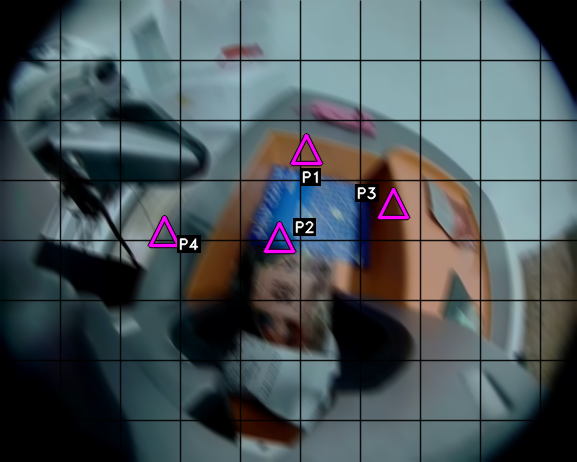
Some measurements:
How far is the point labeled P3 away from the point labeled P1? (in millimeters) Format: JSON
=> {"estimate_mm": 96}
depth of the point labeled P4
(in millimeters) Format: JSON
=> {"estimate_mm": 125}
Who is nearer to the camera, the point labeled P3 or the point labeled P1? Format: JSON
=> {"estimate": "point labeled P3"}
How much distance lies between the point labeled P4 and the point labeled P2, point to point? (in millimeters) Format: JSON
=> {"estimate_mm": 133}
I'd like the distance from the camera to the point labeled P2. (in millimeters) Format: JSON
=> {"estimate_mm": 124}
